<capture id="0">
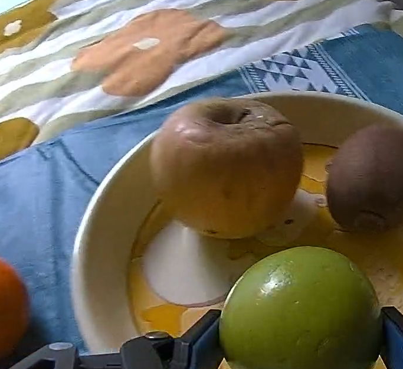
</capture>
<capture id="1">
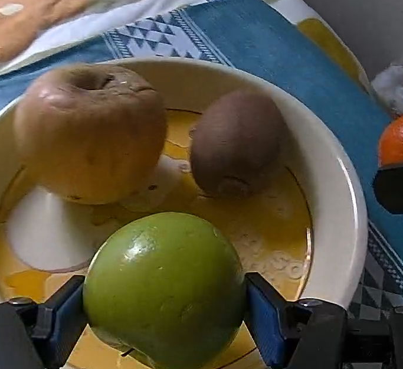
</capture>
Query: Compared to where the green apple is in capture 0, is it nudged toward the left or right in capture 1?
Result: left
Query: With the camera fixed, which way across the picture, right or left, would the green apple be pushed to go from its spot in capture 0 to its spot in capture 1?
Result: left
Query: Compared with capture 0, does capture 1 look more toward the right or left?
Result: right
